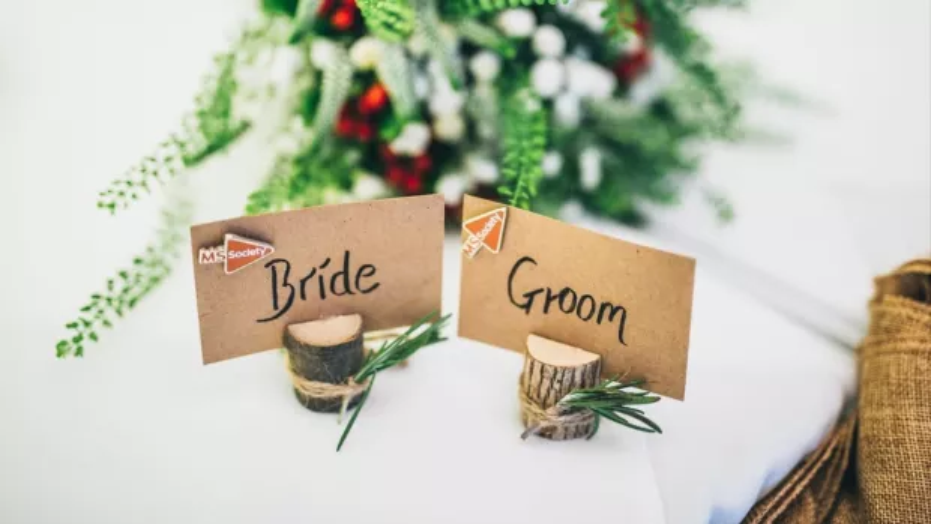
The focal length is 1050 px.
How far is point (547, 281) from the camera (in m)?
0.364
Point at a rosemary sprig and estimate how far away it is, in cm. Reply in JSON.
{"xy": [395, 358], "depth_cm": 37.0}
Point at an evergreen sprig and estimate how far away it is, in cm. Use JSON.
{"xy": [194, 126], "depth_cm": 44.7}
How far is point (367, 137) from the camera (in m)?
0.471
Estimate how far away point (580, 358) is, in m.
0.360
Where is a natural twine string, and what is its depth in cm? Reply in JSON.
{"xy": [325, 386], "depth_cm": 36.5}
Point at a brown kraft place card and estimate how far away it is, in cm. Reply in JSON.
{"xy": [314, 271], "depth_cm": 36.3}
